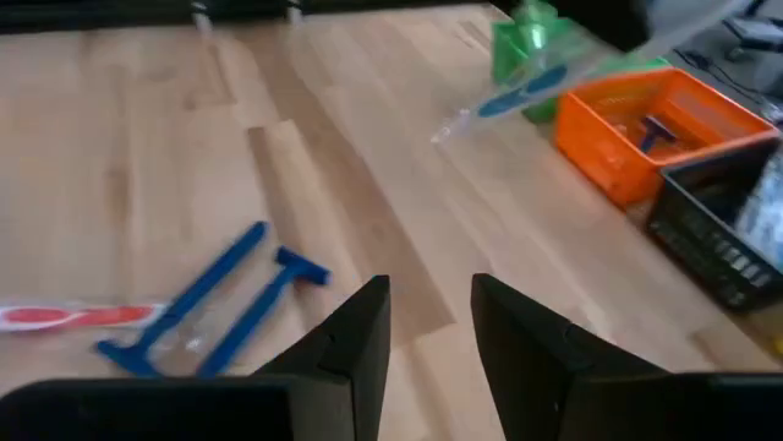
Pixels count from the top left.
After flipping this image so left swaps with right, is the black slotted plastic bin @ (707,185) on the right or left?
Left.
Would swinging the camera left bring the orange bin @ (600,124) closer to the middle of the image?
No.
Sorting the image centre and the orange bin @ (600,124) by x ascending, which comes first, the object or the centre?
The centre.
